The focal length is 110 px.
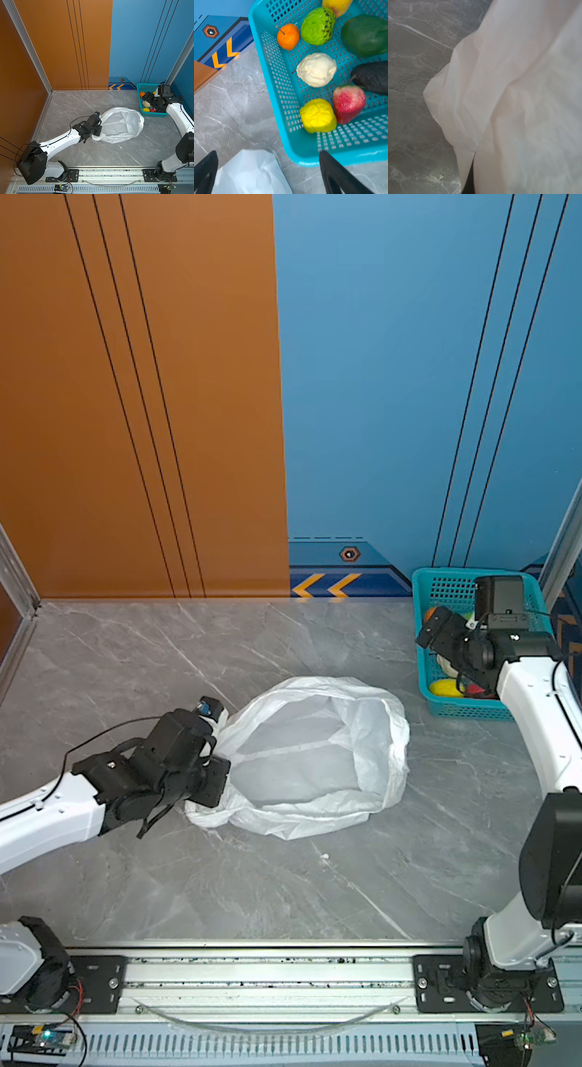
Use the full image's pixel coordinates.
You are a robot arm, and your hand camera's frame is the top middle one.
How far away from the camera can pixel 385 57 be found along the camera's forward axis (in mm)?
262

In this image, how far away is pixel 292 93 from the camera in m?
0.28

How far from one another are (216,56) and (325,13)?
38.3cm

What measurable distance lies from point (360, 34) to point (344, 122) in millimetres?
154

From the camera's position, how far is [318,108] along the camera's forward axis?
221 millimetres

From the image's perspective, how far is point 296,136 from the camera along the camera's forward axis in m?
0.21

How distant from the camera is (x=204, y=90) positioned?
0.42m

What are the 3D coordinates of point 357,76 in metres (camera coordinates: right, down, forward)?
(0.122, -0.038, 0.235)

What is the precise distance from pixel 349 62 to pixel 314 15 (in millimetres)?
126

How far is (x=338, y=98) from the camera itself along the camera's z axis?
22.4 cm

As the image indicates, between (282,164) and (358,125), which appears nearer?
(358,125)

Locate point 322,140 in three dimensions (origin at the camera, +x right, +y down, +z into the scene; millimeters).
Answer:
(56, 75, 221)

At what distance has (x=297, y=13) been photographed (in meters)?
0.30

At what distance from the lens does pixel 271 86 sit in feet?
0.69

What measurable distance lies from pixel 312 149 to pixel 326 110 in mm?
68

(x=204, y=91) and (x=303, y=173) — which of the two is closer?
(x=303, y=173)

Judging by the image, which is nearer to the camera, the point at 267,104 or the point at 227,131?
the point at 267,104
